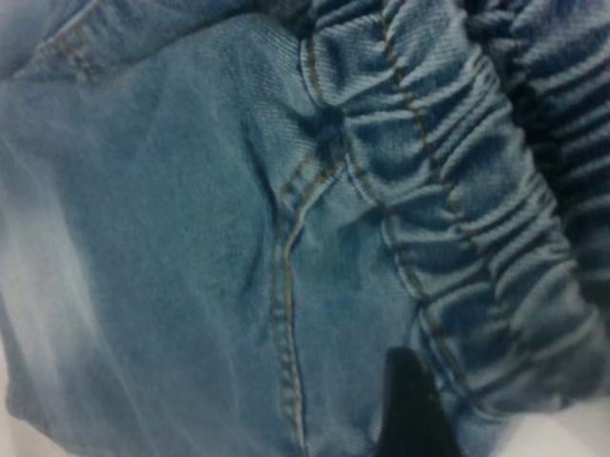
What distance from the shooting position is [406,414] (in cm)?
9.5

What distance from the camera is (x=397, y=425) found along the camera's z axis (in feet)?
0.30

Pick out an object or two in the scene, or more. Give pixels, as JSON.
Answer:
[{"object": "waistband", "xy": [477, 190]}]
